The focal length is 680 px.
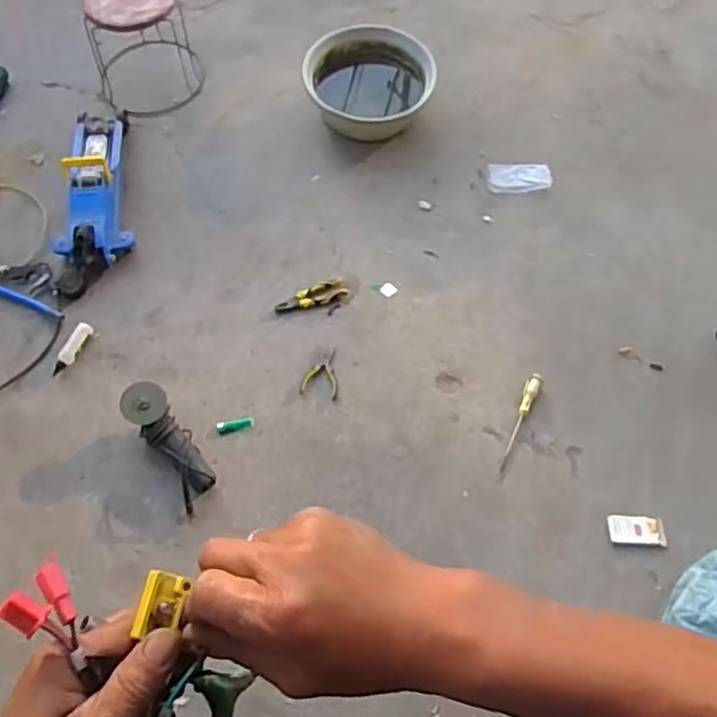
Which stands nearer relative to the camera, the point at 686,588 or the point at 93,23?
the point at 686,588

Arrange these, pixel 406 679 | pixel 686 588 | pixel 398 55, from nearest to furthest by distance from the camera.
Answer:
pixel 406 679 < pixel 686 588 < pixel 398 55

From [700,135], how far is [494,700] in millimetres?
2029

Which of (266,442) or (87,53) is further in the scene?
(87,53)

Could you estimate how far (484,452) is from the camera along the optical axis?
155.7 cm

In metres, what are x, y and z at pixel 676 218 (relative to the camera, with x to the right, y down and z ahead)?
(0.830, -0.365, 1.844)

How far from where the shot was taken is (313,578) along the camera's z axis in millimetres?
308

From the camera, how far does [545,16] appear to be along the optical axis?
2.185 metres

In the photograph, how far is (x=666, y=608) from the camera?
140.8 centimetres

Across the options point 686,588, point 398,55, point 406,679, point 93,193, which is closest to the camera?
point 406,679

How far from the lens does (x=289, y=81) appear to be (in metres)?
1.984

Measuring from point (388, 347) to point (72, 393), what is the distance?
2.451ft

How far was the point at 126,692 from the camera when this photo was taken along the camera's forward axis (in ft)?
1.058

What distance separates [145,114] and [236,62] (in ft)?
1.018

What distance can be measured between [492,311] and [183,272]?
78.5 cm

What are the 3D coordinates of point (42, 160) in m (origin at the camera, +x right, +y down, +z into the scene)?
(-0.854, -0.533, 1.819)

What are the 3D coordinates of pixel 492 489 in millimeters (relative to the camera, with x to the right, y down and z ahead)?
(293, 288, 1515)

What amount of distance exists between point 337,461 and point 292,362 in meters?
0.277

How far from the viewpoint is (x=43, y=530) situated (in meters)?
1.447

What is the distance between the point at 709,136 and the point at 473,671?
6.650 ft

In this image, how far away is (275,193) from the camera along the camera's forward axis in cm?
183.4

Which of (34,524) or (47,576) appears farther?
(34,524)

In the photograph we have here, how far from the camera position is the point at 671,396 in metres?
1.629
